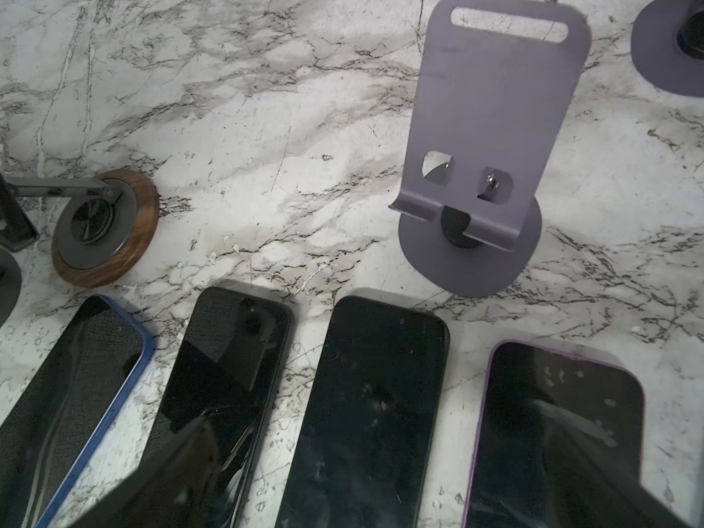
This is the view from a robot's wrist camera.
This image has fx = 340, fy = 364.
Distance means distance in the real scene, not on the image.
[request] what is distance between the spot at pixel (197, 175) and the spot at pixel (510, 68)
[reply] 24.7 cm
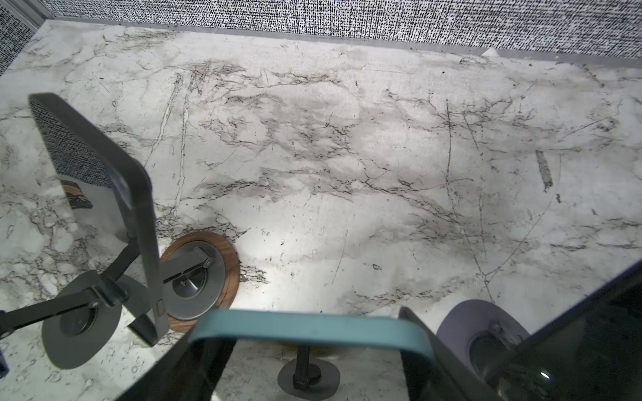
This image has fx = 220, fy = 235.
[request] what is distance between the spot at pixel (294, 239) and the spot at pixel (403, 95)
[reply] 22.2 cm
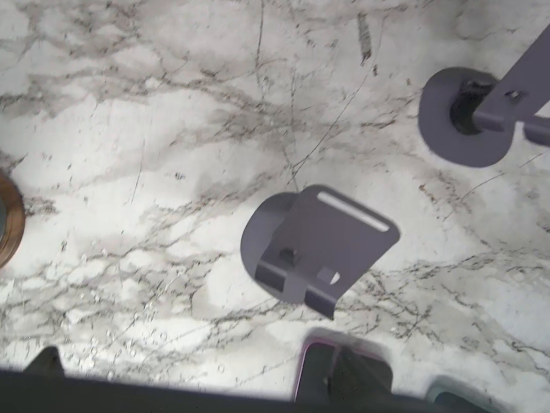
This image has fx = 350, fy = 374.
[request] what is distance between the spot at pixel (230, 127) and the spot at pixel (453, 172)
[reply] 19.9 cm
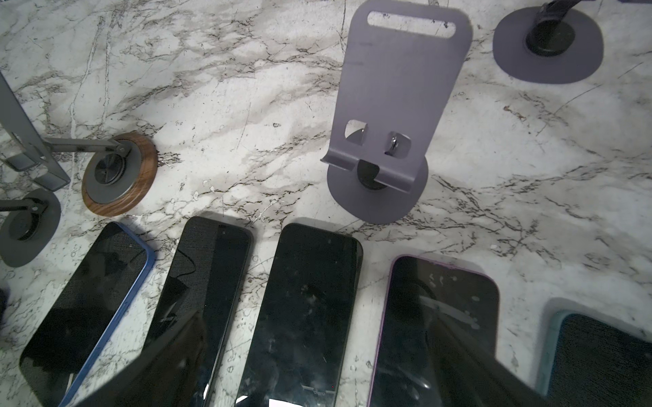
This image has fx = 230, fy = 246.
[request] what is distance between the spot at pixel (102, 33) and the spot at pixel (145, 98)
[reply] 17.8 cm
